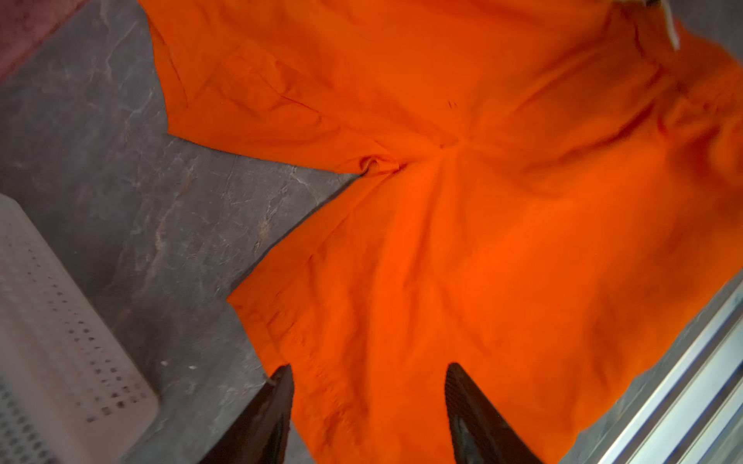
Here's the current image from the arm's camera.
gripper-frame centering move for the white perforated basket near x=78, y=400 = 20 cm to the left, 10 cm down
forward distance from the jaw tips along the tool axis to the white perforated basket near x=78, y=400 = 6 cm
